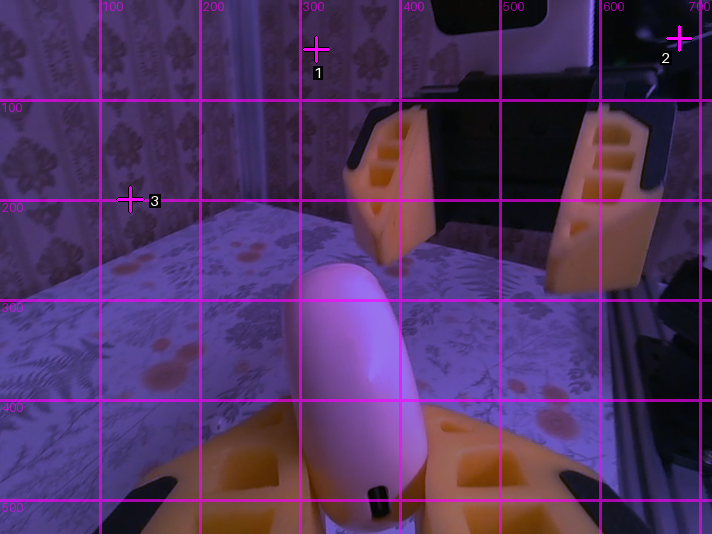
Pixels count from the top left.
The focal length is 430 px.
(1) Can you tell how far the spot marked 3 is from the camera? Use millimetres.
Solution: Roughly 699 millimetres.
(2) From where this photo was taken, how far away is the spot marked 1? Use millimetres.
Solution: I'd say 788 millimetres.
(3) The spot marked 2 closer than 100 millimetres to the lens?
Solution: no
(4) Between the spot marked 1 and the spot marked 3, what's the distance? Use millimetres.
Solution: Just about 421 millimetres.
